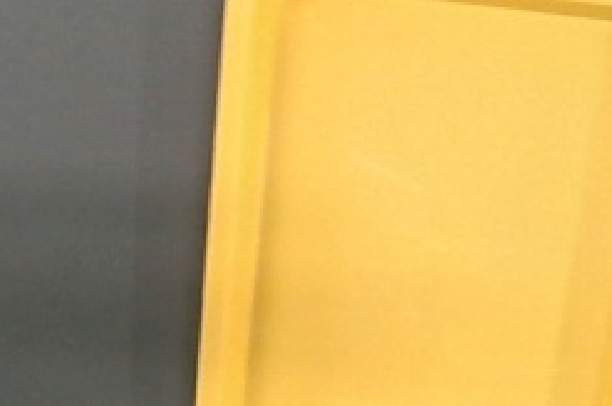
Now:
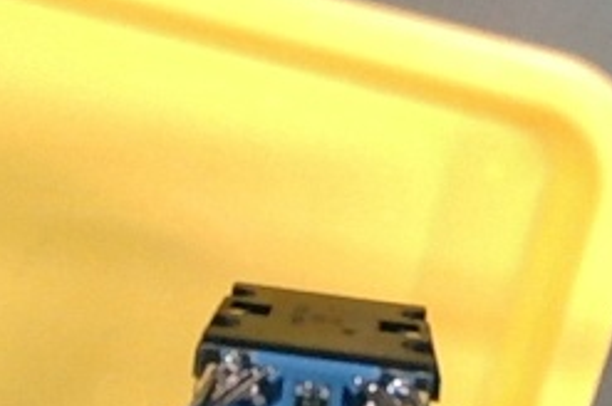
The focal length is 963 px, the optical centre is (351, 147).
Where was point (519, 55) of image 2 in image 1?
out of view
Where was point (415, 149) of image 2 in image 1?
[586, 42]
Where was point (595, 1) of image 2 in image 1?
out of view
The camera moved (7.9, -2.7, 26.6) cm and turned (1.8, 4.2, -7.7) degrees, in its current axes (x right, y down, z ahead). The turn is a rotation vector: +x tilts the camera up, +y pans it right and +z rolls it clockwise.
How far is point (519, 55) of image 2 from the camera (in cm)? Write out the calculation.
In image 1: out of view, so can't triangulate
Depth by eye: about 25.4 cm
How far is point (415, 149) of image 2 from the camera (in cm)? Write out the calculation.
In image 1: (586, 42)
Lens distortion: small
Corrected for the turn = (586, 42) rotated by (-1.8, -4.2, 7.7) degrees = (522, 101)
Shift in x = 522 - 415 = 107 px
Pixels from centre = 522 - 351 = 171 px
Depth = (focal length * move right - pixels from centre * move ahead) / shift = (963 * 7.9 - 171 * 26.6) / 107 = (7607.7 - 4548.6) / 107 = 3059.1 / 107 = 28.6 cm
